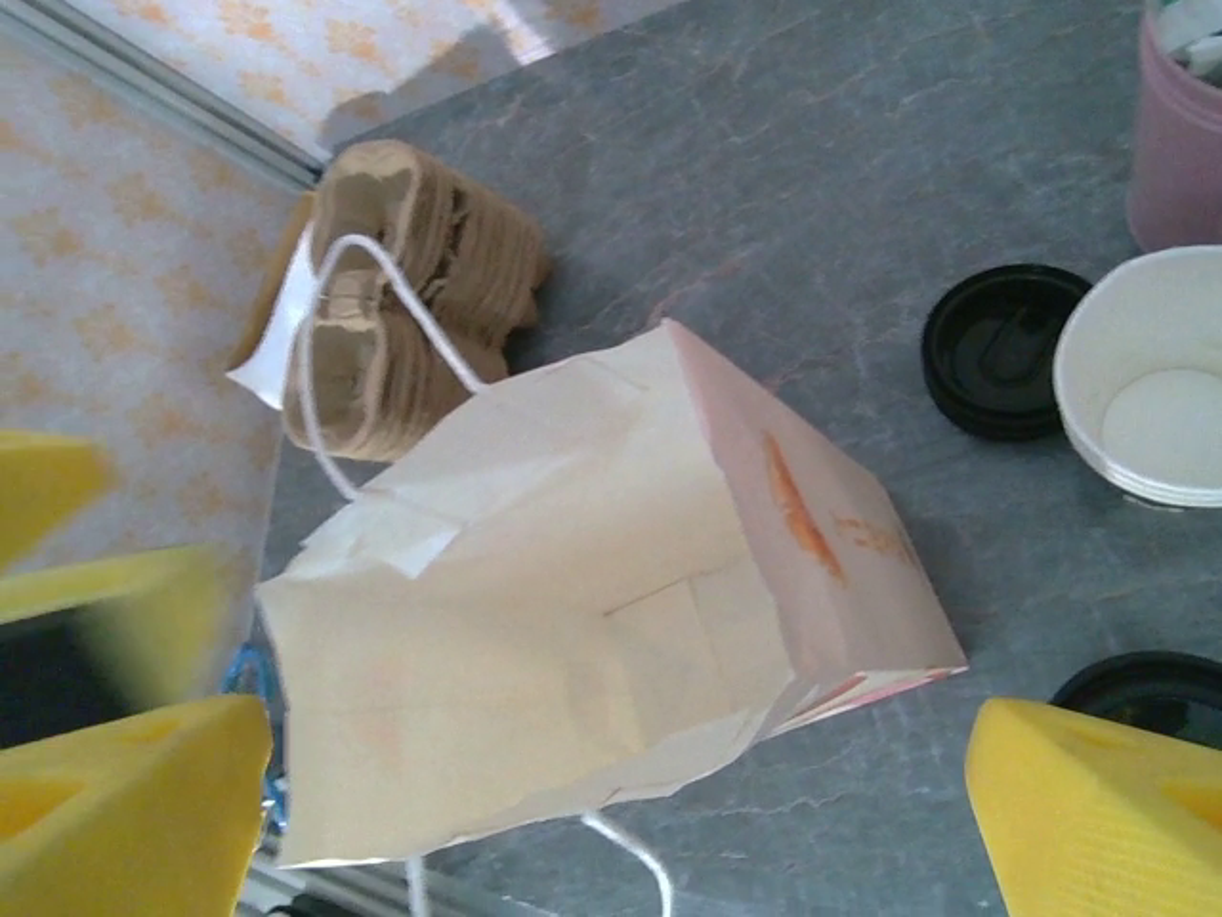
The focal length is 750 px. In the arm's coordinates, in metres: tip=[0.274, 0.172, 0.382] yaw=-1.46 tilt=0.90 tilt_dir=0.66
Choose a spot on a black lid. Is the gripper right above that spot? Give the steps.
Black lid: pixel (995, 329)
Spot straight below the gripper: (1006, 680)
Offset right in the image ≈ 0.022 m
Offset up in the image ≈ 0.182 m
Image right, in the arm's axes = (cos(yaw), sin(yaw)) = (cos(-1.46), sin(-1.46)) = (0.111, -0.994)
Image up, in the arm's axes = (-sin(yaw), cos(yaw)) = (0.994, 0.111)
Move = offset right * image right + offset up * image up = 0.022 * (0.111, -0.994) + 0.182 * (0.994, 0.111) = (0.183, -0.002) m
New position = tip + move = (0.274, 0.172) + (0.183, -0.002) = (0.457, 0.170) m
Distance to move = sqrt(0.183^2 + (-0.002)^2) = 0.183 m
Lined up (within 0.02 m)? 0.183 >= 0.02, so no
